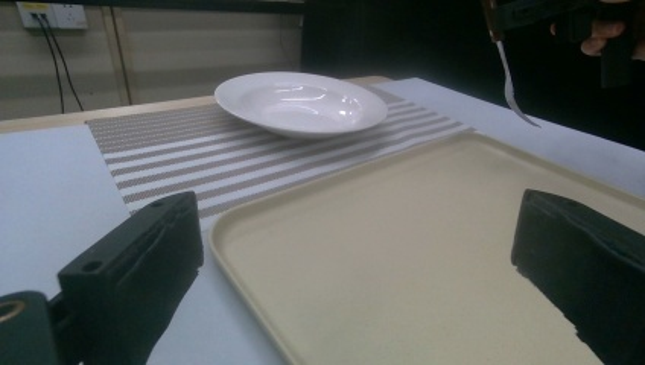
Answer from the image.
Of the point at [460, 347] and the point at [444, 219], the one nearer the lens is the point at [460, 347].
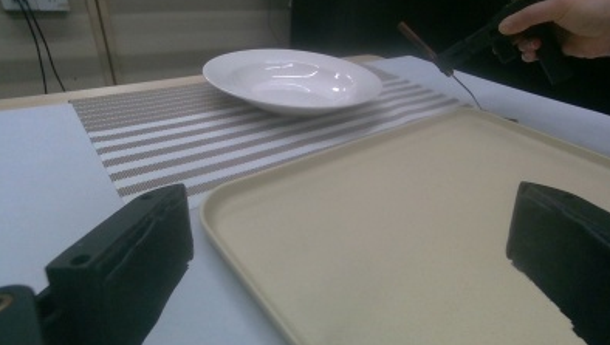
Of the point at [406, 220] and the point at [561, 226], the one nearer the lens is the point at [561, 226].
